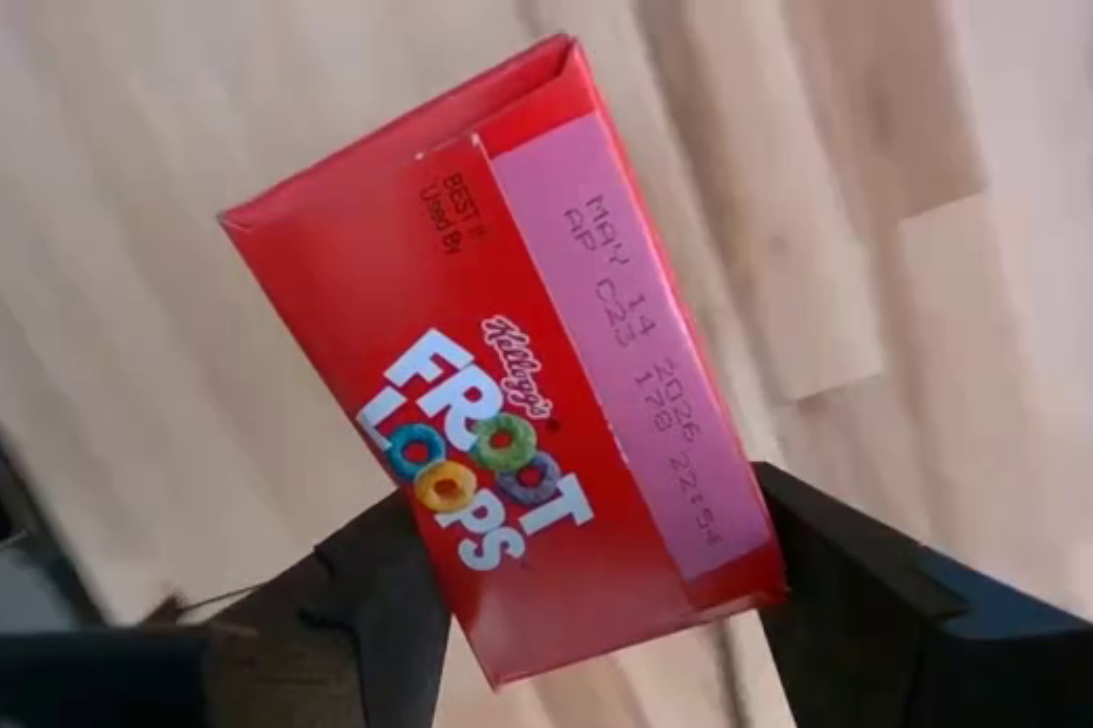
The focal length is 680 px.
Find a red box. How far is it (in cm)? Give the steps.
Position in the image: (452, 252)
Edges: (393, 121), (666, 632)
Apparent size = √((666 - 393)² + (632 - 121)²) = 579 px
Actual size ≈ 6.7 cm
Depth = focal length · actual size / apparent size = 680 · 6.7 / 579 = 7.9 cm
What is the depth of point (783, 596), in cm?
8.7
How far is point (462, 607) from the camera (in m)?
0.086
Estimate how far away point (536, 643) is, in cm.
8.6
